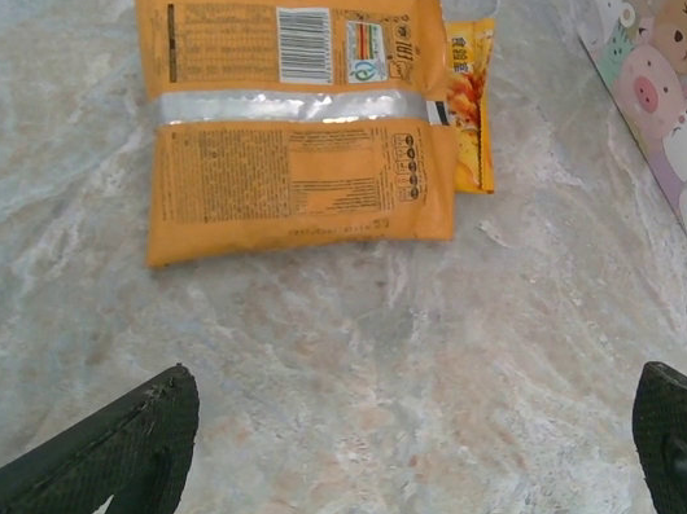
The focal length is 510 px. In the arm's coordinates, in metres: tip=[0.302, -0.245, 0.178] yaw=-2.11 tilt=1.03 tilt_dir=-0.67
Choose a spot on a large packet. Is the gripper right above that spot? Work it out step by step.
Large packet: pixel (305, 134)
Going straight down, the gripper lands at: (342, 468)
Offset right in the picture ≈ -0.034 m
Offset up in the picture ≈ 0.160 m
Picture right, in the arm's axes = (cos(yaw), sin(yaw)) = (cos(-2.11), sin(-2.11)) = (-0.513, -0.858)
Picture up, in the arm's axes = (-sin(yaw), cos(yaw)) = (0.858, -0.513)
Move = offset right × picture right + offset up × picture up = -0.034 × (-0.513, -0.858) + 0.160 × (0.858, -0.513) = (0.155, -0.053) m
Target = tip + move = (0.302, -0.245) + (0.155, -0.053) = (0.457, -0.298) m
Length of the move = √(0.155² + (-0.053)²) = 0.164 m
Lined up (within 0.02 m)? 0.164 ≥ 0.02, so no
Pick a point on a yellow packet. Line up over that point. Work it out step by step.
Yellow packet: pixel (472, 36)
Going straight down, the gripper lands at: (342, 468)
Offset right in the picture ≈ 0.069 m
Offset up in the picture ≈ 0.268 m
Picture right, in the arm's axes = (cos(yaw), sin(yaw)) = (cos(-2.11), sin(-2.11)) = (-0.513, -0.858)
Picture up, in the arm's axes = (-sin(yaw), cos(yaw)) = (0.858, -0.513)
Move = offset right × picture right + offset up × picture up = 0.069 × (-0.513, -0.858) + 0.268 × (0.858, -0.513) = (0.195, -0.197) m
Target = tip + move = (0.302, -0.245) + (0.195, -0.197) = (0.497, -0.442) m
Length of the move = √(0.195² + (-0.197)²) = 0.277 m
Lined up already (within 0.02 m)? 0.277 ≥ 0.02, so no
